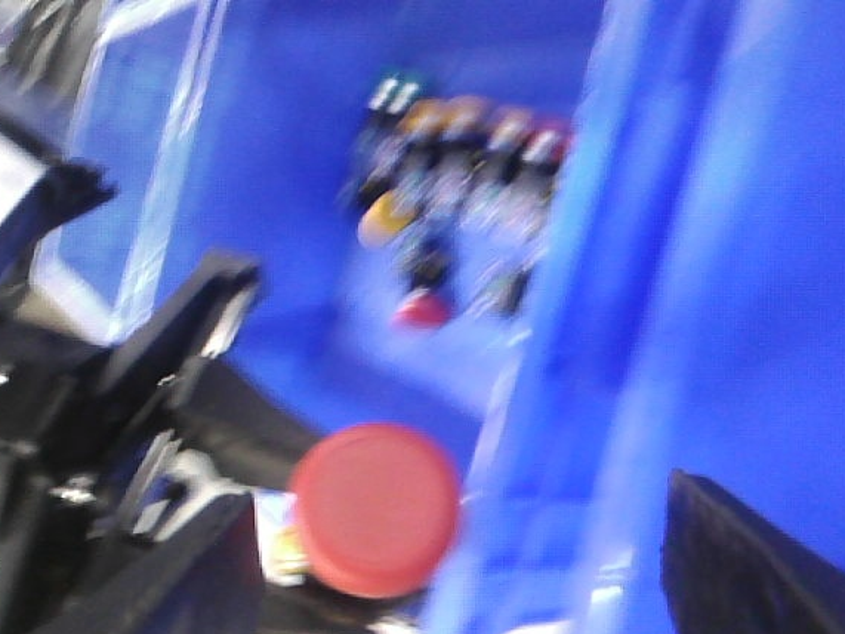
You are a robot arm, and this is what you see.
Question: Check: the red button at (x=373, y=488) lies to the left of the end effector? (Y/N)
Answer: Y

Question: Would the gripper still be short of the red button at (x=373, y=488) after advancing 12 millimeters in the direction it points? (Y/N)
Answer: Y

